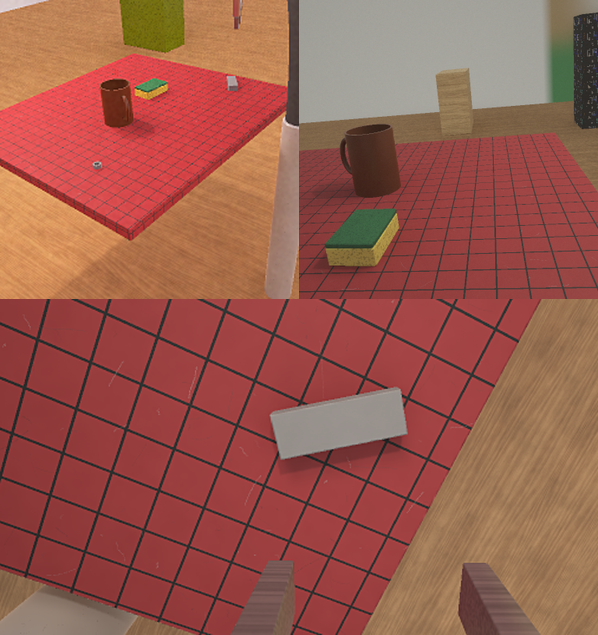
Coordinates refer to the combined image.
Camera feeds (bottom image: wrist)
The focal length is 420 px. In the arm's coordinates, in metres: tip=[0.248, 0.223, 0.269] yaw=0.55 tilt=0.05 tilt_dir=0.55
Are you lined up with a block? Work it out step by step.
Block: at (339, 423)
Where the gripper would land: (348, 439)
Error right in the picture ≈ -0.006 m
Error up in the picture ≈ 0.011 m
Picture right, in the arm's axes = (cos(yaw), sin(yaw)) = (cos(0.55), sin(0.55)) = (0.853, 0.523)
Picture up, in the arm's axes = (-sin(yaw), cos(yaw)) = (-0.523, 0.853)
Move = error right · picture right + error up · picture up = -0.006 · (0.853, 0.523) + 0.011 · (-0.523, 0.853) = (-0.011, 0.006) m
New position = tip + move = (0.248, 0.223) + (-0.011, 0.006) = (0.237, 0.229) m
Distance to move = √((-0.011)² + 0.006²) = 0.013 m
Lined up (within 0.02 m)? 0.013 < 0.02, so yes
